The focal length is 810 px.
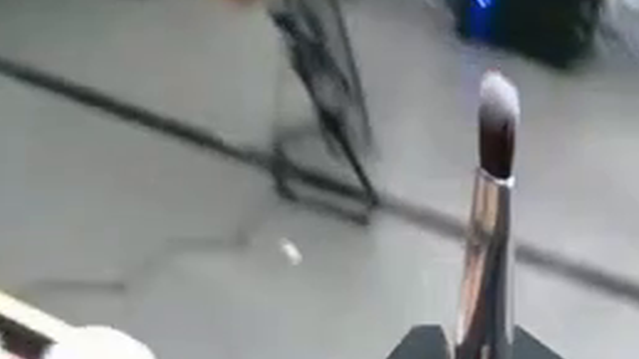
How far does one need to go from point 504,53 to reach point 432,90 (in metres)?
0.408

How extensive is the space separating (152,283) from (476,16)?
5.206 feet

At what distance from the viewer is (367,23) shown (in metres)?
2.976

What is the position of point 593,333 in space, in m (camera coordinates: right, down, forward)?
(0.593, 0.332, 1.670)

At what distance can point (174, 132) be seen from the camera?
2.307m

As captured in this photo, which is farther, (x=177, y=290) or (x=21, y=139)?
(x=21, y=139)

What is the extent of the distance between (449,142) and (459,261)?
0.540 m

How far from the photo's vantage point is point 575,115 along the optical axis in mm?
2452

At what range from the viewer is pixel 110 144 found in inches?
88.56

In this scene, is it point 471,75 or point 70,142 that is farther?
point 471,75

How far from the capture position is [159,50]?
2732mm

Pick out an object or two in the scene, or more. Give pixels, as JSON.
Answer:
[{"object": "bristles", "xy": [494, 117]}]

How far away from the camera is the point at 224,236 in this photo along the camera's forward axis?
1.926m

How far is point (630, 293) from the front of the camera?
5.831ft

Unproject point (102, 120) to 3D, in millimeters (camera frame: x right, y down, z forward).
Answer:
(-609, -166, 2362)

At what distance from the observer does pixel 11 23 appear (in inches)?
113.21

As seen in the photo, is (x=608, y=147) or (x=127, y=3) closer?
(x=608, y=147)

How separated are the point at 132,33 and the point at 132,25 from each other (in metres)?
0.068
